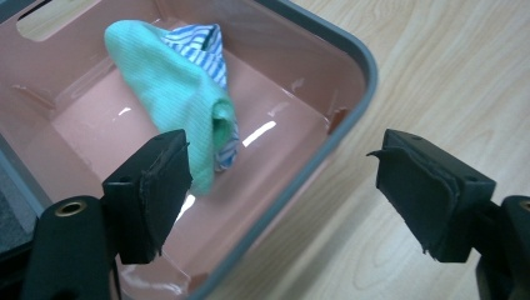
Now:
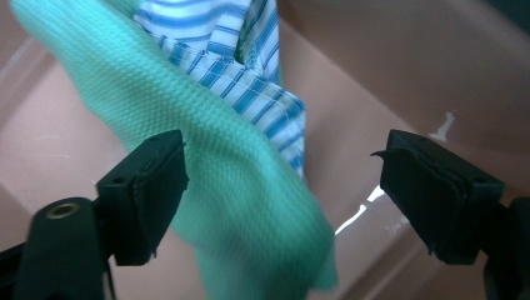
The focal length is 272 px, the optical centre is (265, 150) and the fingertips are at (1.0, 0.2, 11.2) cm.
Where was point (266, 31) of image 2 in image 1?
[217, 46]
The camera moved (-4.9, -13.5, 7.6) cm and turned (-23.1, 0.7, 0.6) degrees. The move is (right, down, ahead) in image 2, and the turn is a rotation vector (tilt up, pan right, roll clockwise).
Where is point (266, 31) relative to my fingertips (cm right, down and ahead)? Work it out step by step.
In image 1: (217, 46)
Lens distortion: small
With the camera's turn undone = (217, 46) rotated by (23.1, -0.7, -0.6) degrees = (197, -113)
Disparity in y = -113 - 31 = -144 px
Pixels from centre = -113 - 150 = -263 px
Depth = (focal length * move down - pixels from centre * move ahead) / disparity = (272 * (-13.5) - (-263) * 7.6) / (-144) = (-3672 - (-1998.8)) / (-144) = -1673.2 / (-144) = 11.6 cm
Right of the camera = (x - centre x) * depth / focal length = (266 - 265) * 11.6 / 272 = 0.0 cm
Down from the camera = (y - centre y) * depth / focal length = (31 - 150) * 11.6 / 272 = -5.1 cm
Offset = (right, down, depth) - fingertips = (0.0, -5.1, 11.6) - (1.0, 0.2, 11.2) = (-1.0, -5.3, 0.4) cm
Between the fingers? no
